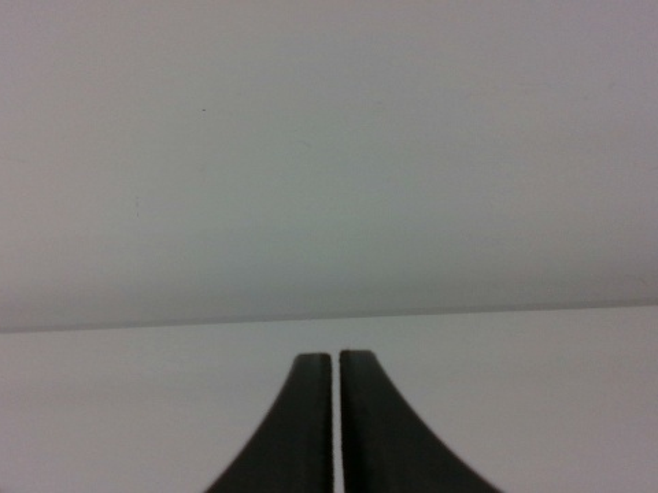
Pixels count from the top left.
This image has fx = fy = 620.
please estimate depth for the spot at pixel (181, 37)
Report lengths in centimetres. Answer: 60 cm from the camera.
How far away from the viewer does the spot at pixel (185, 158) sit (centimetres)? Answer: It's about 63 cm away.
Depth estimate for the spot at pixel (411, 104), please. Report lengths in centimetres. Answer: I'd estimate 62 cm.
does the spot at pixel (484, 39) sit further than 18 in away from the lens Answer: Yes
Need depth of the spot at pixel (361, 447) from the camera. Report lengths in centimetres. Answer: I'd say 9 cm.
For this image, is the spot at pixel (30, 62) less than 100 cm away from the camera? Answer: Yes
